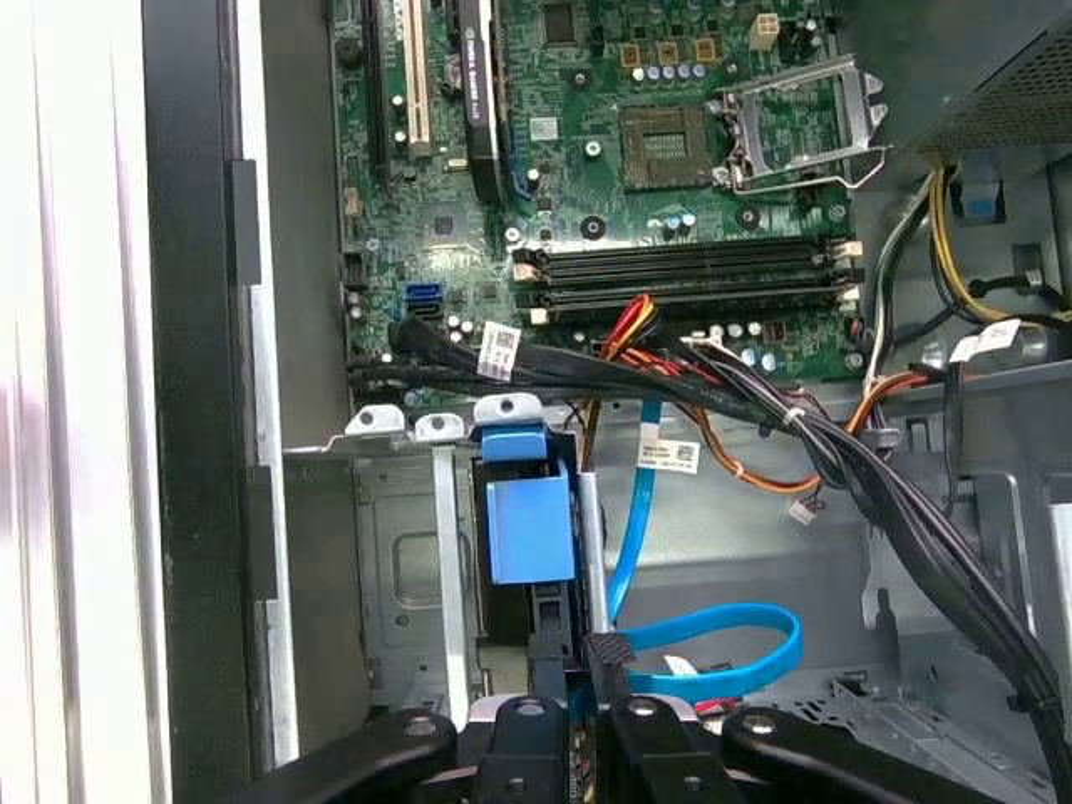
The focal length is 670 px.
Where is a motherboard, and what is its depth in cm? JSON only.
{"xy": [553, 159], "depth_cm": 32.0}
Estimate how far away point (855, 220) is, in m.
0.328
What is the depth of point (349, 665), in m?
0.277
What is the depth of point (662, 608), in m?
0.322
